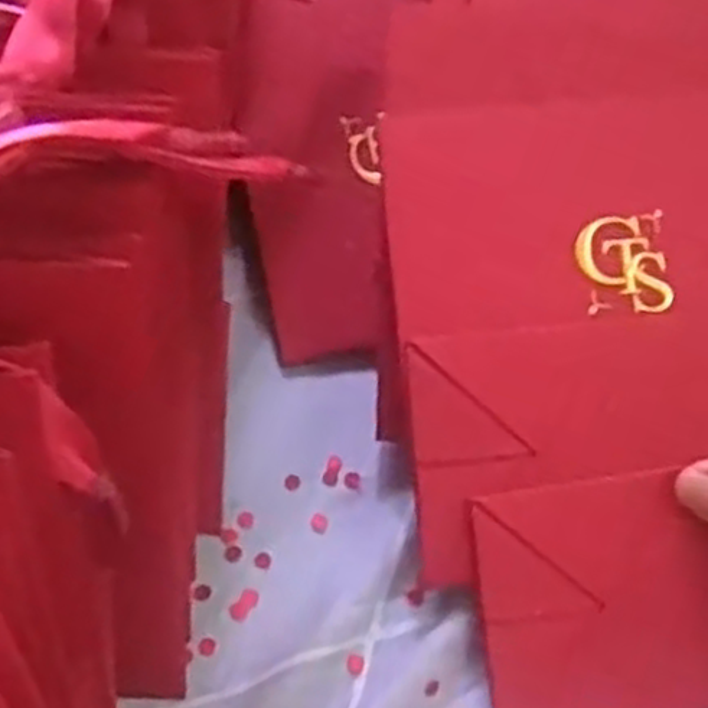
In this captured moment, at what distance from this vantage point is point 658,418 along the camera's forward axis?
0.293 metres

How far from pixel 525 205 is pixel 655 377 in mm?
64

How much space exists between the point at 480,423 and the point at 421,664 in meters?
0.069

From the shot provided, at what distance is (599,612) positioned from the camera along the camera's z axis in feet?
0.925

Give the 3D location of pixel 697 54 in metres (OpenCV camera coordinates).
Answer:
(0.111, -0.097, 0.336)

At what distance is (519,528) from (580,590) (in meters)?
0.024

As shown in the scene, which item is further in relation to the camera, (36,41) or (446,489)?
(446,489)

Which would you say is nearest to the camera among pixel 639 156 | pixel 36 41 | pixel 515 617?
pixel 36 41

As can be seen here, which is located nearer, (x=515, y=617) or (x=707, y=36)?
(x=515, y=617)

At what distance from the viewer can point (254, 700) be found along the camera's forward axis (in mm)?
287

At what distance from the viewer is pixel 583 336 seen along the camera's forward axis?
0.986 feet

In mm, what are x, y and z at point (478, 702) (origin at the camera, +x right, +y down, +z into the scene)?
(35, 98, 287)

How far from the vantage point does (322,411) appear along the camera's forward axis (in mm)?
338

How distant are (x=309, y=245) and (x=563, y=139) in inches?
3.59

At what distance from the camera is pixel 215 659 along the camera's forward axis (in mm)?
297

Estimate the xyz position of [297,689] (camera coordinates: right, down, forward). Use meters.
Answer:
(-0.016, 0.093, 0.288)

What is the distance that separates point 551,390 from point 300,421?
85 millimetres

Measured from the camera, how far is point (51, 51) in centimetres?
25.2

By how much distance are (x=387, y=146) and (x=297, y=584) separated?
0.132 meters

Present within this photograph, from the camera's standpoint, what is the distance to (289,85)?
0.365 meters

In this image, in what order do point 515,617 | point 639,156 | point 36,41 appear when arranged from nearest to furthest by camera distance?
point 36,41, point 515,617, point 639,156

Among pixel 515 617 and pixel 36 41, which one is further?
pixel 515 617

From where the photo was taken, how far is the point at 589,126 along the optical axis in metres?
0.322
